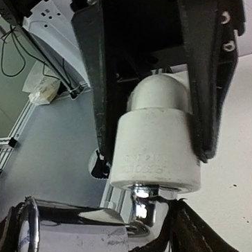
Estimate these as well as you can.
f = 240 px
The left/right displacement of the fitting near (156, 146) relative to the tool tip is 17 mm right.
